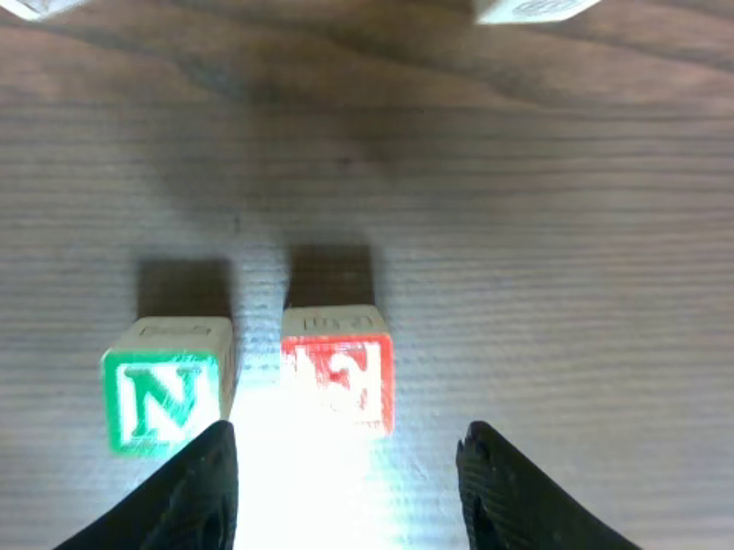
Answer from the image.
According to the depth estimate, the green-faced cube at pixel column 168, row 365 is 12.9 cm from the camera.
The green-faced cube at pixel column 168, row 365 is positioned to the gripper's left.
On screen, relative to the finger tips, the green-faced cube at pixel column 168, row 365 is higher.
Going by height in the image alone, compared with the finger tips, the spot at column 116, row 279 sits higher.
